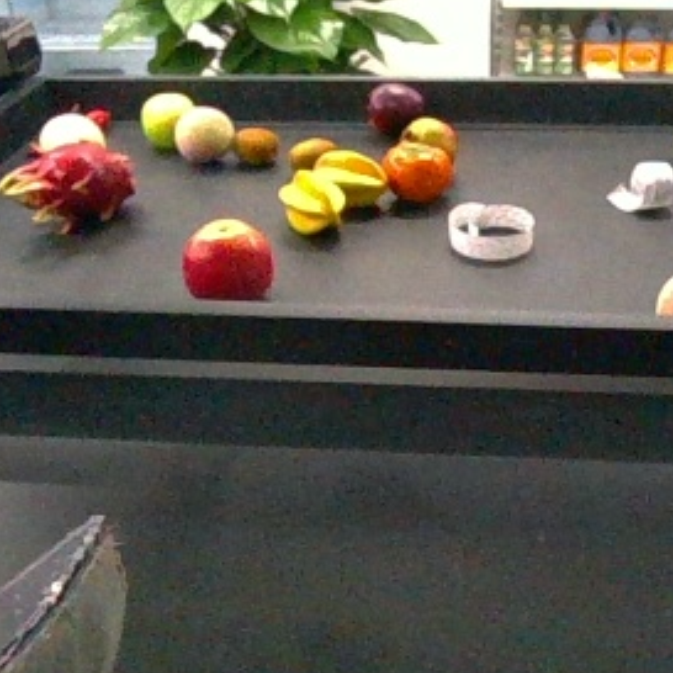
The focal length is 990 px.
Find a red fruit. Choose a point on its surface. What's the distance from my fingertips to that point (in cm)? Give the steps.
Where the fingertips would meet: pixel (496, 540), depth ≈ 10.0 cm
Red fruit: pixel (77, 183), depth ≈ 119.1 cm
Ahead = object depth - fingertip depth = 119.1 - 10.0 = 109.1 cm
Right of the fingertips ≈ -42.3 cm
Down from the fingertips ≈ -18.8 cm
Total distance = sqrt(ahead^2 + right^2 + down^2) = sqrt(109.1^2 + (-42.3)^2 + (-18.8)^2) = 118.5 cm
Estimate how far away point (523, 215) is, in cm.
113.2
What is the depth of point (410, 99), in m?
1.438
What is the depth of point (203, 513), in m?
0.772
